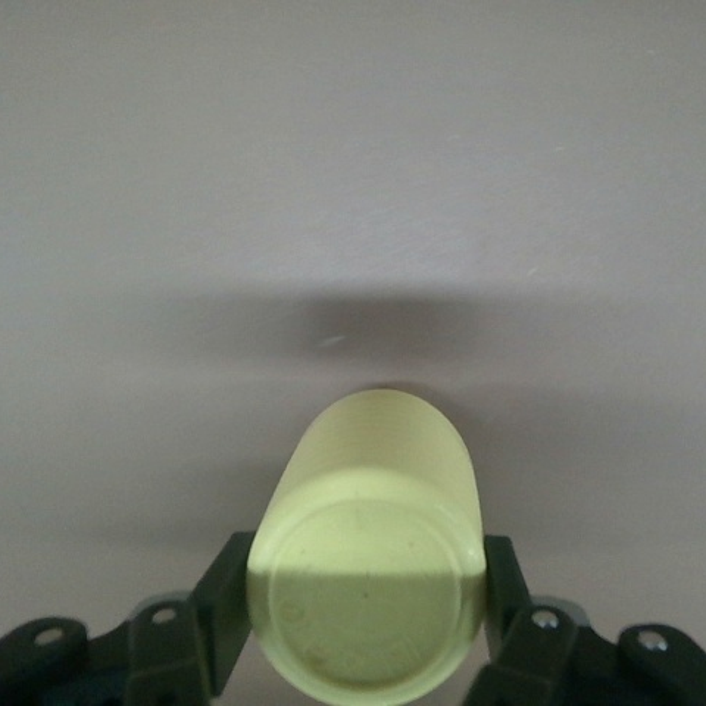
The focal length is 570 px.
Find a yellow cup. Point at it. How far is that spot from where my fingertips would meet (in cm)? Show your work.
Where the fingertips would meet: pixel (375, 562), depth ≈ 16.4 cm
Yellow cup: pixel (368, 552), depth ≈ 13.6 cm
Ahead = object depth - fingertip depth = 13.6 - 16.4 = -2.8 cm
Right of the fingertips ≈ 0.0 cm
Down from the fingertips ≈ -1.3 cm
Total distance = sqrt(ahead^2 + right^2 + down^2) = sqrt((-2.8)^2 + 0.0^2 + (-1.3)^2) = 3.1 cm
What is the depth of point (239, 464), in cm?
25.1
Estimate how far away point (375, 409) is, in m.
0.204
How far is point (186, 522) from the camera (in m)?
0.253
